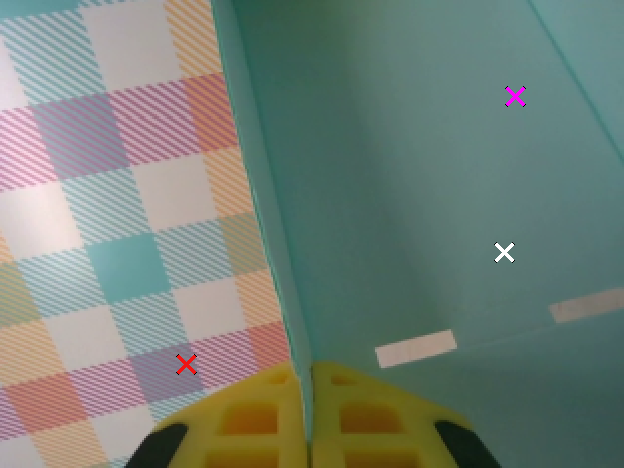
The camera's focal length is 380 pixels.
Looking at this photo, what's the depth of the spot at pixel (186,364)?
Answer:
57.3 cm
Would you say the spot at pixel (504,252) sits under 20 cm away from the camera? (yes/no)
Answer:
yes
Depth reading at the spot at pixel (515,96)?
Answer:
13.3 cm
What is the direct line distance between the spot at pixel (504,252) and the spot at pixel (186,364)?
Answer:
54.3 cm
